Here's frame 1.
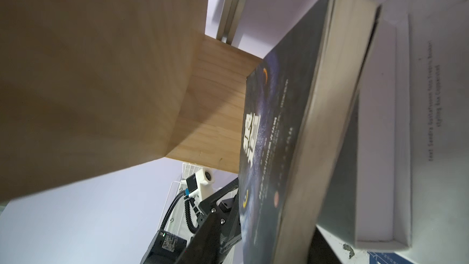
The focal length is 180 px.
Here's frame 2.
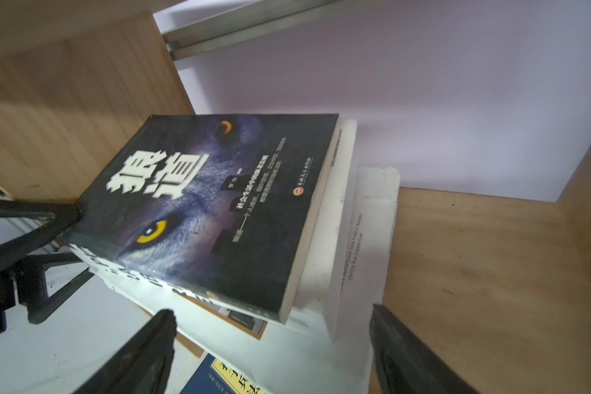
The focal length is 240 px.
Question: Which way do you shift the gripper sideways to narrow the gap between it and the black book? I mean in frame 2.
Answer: left

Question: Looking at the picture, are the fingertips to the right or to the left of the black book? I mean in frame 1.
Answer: left

